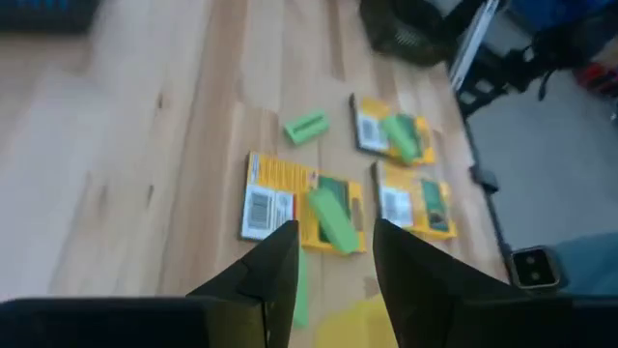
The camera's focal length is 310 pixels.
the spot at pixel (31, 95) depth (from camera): 20 centimeters
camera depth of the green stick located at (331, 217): 26 centimeters
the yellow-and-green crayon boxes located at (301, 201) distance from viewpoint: 27 centimeters
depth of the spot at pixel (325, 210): 26 centimeters
